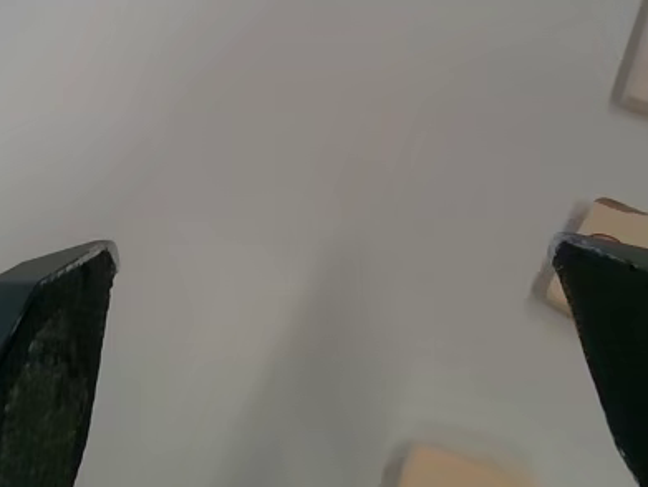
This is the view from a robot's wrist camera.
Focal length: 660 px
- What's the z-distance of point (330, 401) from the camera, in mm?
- It's roughly 158 mm from the lens.
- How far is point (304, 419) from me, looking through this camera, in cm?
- Roughly 15.7 cm.
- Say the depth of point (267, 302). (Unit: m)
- That's 0.172 m.
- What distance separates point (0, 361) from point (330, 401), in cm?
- About 10.5 cm, straight-line.
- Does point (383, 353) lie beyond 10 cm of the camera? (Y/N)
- Y
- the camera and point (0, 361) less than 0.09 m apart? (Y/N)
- Y
